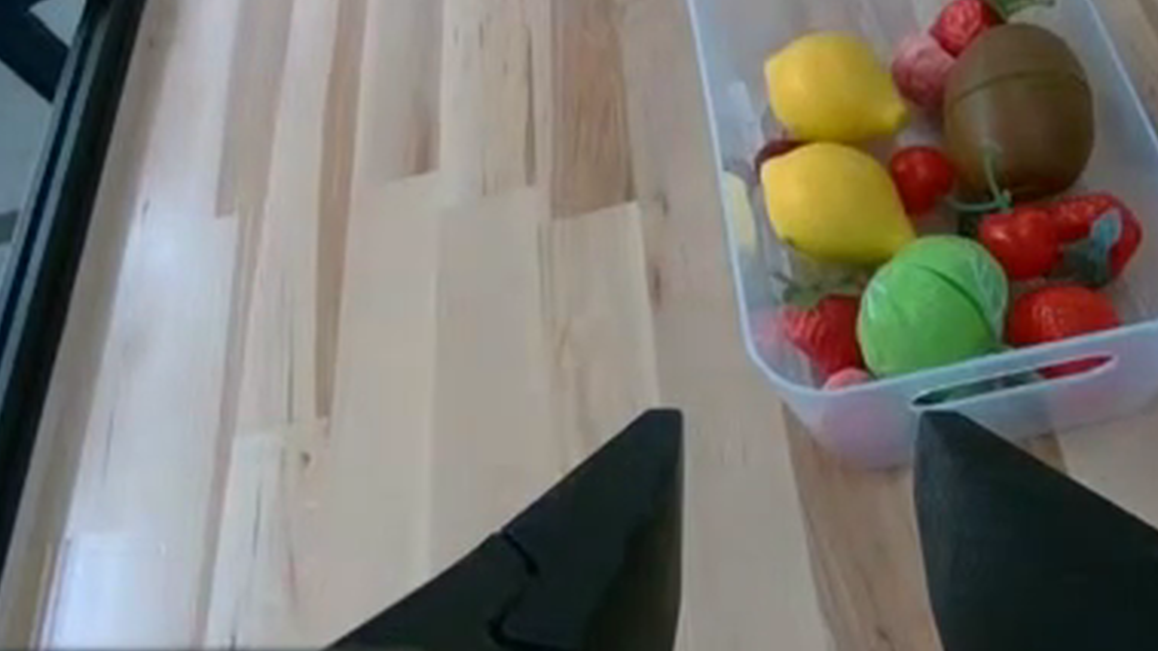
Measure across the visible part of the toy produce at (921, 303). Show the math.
Actual size: about 4.7 cm
Endpoints: (859, 319), (1007, 282)
Size in pixels = sqrt((1007 - 859)^2 + (319 - 282)^2) = 153 px
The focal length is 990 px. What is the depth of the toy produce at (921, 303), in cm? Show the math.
Distance = focal length * actual size / size in pixels = 990 * 4.7 / 153 = 30.4 cm
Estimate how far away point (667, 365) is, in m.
0.368
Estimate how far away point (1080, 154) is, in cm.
33.5
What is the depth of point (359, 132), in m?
0.463
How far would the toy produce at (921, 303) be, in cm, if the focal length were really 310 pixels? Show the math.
Distance = focal length * actual size / size in pixels = 310 * 4.7 / 153 = 9.5 cm
